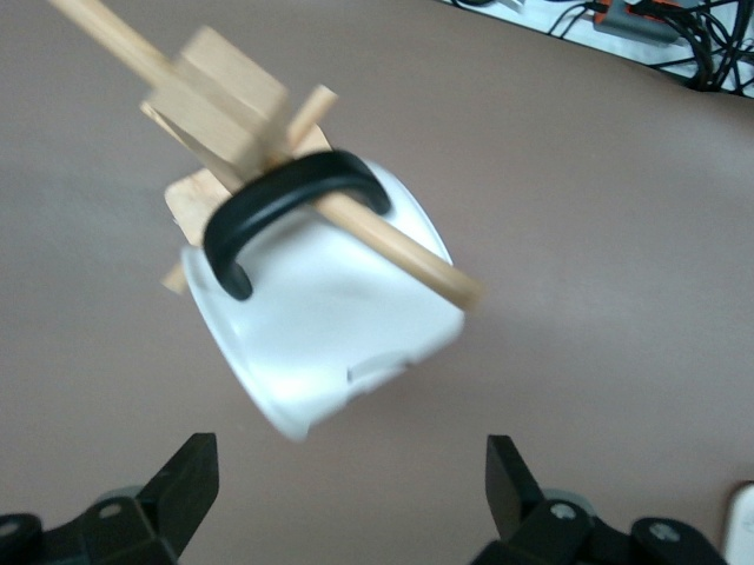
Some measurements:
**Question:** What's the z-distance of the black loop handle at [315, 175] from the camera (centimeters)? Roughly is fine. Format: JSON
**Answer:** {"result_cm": 13}

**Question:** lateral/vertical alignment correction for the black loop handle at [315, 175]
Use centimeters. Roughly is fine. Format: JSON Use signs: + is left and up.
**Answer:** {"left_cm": 1, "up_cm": 10}

